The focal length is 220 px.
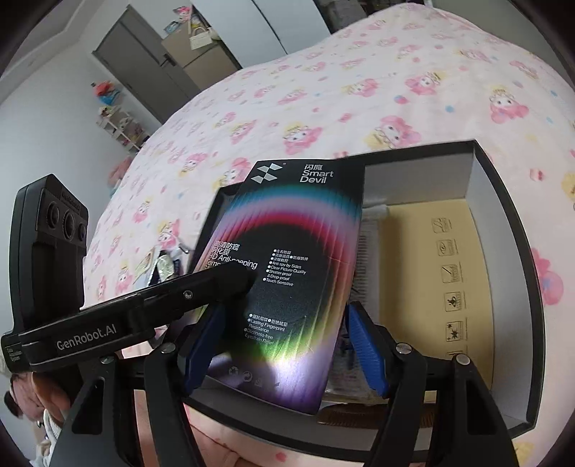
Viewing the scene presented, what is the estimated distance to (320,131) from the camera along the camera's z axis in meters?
0.372

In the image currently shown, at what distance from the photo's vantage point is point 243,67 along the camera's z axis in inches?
53.57

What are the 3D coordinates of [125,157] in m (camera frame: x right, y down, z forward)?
(-1.802, -0.999, 1.893)

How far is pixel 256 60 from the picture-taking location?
130.1 centimetres

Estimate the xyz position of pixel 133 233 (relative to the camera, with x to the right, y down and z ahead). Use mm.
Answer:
(-433, -35, 531)

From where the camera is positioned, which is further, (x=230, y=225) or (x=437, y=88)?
(x=437, y=88)

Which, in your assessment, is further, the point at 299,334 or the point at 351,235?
the point at 351,235

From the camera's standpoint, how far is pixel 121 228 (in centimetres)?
60.3

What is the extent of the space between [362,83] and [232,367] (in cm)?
55.9

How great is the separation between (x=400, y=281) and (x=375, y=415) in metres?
0.128

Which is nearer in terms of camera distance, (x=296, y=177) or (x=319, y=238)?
(x=319, y=238)

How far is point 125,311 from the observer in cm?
6.1

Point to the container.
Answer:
(503,201)

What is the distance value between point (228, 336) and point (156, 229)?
0.472 metres

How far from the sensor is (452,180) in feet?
0.572

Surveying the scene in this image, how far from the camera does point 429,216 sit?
20.2cm

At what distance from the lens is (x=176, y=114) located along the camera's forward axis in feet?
3.449

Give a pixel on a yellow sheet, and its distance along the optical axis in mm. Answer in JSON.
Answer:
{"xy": [413, 252], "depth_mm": 195}

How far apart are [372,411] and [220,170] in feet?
1.614
